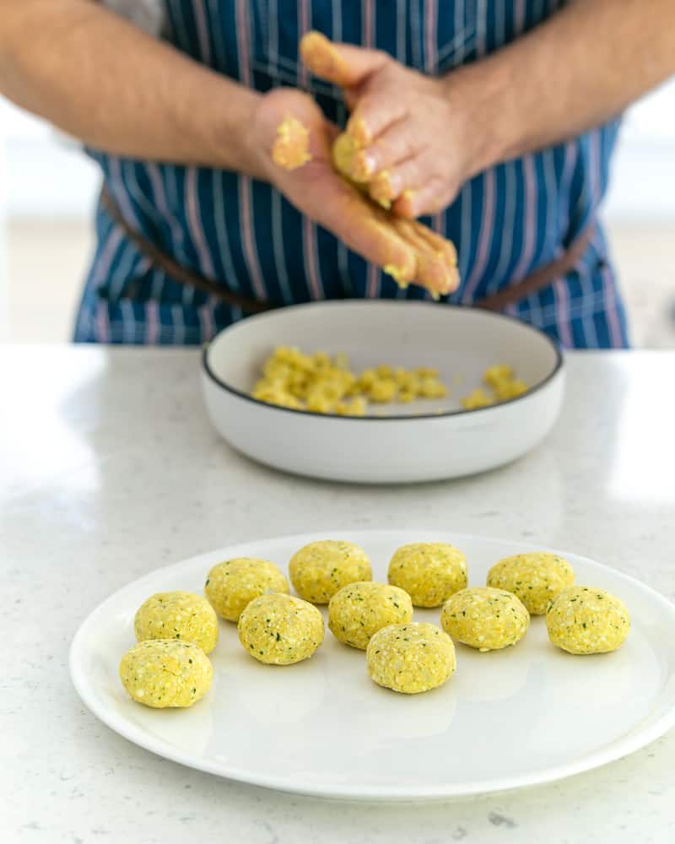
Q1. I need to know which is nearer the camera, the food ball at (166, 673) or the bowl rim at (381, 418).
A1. food ball

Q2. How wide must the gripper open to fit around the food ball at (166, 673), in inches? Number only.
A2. 2

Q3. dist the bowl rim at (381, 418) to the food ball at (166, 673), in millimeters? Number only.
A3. 294

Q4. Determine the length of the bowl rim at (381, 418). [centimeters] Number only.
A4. 25

